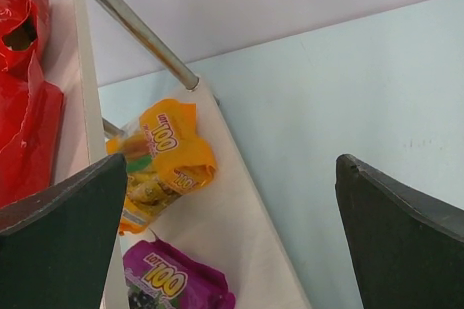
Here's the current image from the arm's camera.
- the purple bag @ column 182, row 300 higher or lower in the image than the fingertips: lower
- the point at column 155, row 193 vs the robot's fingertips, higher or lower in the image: lower
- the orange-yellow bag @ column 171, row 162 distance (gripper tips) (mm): 354
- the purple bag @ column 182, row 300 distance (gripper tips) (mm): 310
